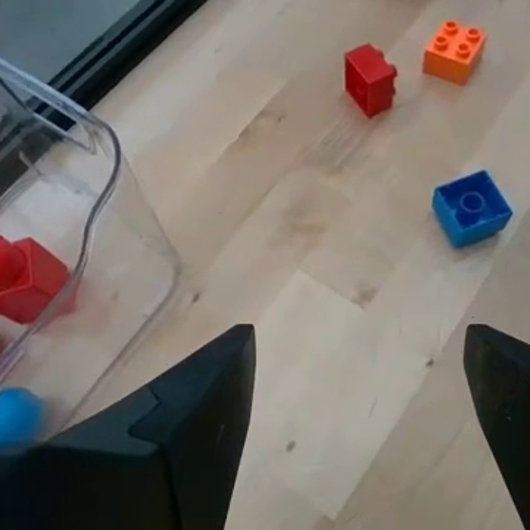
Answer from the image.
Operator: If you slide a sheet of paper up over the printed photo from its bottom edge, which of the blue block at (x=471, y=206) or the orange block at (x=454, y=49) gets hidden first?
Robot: the blue block
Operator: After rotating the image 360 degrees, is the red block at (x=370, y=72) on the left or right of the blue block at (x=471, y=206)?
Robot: left
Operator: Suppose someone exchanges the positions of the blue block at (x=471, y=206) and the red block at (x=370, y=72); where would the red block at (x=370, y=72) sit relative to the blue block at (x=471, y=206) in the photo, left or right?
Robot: right
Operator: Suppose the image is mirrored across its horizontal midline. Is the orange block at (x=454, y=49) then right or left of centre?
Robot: right
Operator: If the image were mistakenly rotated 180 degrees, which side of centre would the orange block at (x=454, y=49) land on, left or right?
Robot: left
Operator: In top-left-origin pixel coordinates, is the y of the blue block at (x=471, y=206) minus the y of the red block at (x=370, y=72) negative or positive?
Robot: positive
